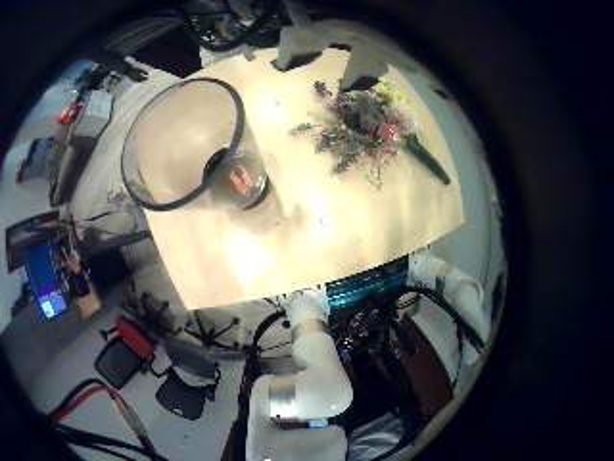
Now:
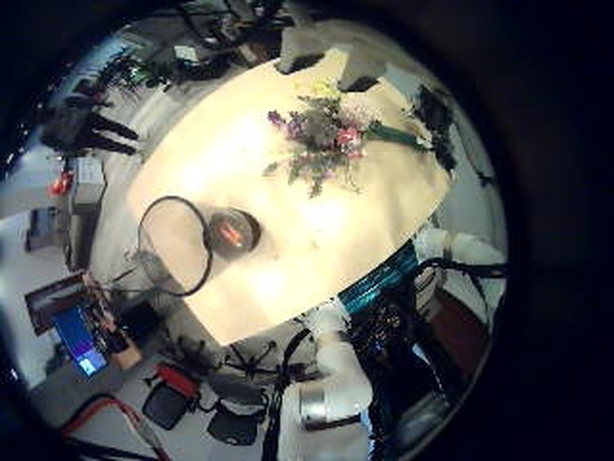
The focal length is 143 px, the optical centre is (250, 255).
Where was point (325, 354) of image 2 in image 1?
[303, 343]
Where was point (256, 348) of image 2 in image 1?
[219, 321]
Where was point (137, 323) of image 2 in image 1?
[104, 270]
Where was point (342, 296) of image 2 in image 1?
[328, 288]
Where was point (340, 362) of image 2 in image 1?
[319, 355]
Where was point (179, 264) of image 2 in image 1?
[168, 179]
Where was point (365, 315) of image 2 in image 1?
[346, 314]
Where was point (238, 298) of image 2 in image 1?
[220, 260]
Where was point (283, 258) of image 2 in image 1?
[283, 226]
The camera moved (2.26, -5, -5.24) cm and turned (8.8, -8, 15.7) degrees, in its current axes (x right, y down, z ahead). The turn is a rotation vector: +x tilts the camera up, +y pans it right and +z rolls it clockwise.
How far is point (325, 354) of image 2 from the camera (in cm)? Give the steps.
Same point in image 1: (303, 343)
Lens distortion: too large to triangulate
Depth: about 25.3 cm
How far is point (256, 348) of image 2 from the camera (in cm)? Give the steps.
Same point in image 1: (219, 321)
Lens distortion: too large to triangulate
Depth: about 136.1 cm
